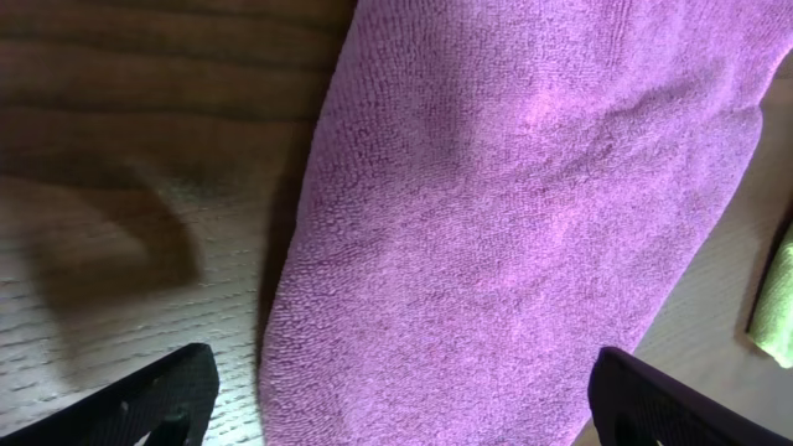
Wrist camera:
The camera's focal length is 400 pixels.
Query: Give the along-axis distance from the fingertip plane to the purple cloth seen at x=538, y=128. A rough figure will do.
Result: 8 cm
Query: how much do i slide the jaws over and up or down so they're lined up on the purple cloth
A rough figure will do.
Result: right 5 cm; up 4 cm
